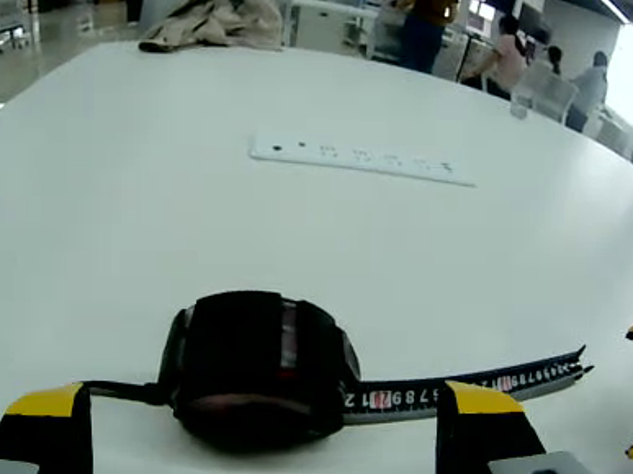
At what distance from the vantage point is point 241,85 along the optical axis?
54.3 cm

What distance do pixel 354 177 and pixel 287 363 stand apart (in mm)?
292

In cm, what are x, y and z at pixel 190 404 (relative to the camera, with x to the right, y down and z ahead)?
(-5.2, 7.2, 12.8)

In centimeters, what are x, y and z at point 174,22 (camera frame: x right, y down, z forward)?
(-39.1, -61.2, 78.7)

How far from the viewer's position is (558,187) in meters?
0.534

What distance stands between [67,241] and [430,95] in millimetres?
774

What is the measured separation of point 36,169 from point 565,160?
1.013 metres

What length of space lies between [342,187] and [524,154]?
487 mm

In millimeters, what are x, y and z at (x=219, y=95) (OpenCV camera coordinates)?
(-147, -219, 491)

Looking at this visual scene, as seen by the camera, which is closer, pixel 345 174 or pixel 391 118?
pixel 345 174

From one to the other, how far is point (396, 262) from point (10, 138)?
1.644 feet

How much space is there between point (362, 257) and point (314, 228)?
5.0 cm

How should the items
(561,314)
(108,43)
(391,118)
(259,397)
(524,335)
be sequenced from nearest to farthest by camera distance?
(259,397), (524,335), (561,314), (391,118), (108,43)

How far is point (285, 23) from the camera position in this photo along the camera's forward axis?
2.591 m

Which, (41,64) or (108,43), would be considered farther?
(41,64)

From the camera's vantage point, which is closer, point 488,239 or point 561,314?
point 561,314

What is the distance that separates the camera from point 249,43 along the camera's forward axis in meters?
0.774

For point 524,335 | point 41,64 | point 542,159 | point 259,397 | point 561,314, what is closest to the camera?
point 259,397

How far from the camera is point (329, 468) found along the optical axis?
161mm

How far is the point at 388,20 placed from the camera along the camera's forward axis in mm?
2743

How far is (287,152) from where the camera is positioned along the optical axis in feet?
1.283

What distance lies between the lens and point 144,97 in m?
0.451

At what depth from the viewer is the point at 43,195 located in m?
0.260
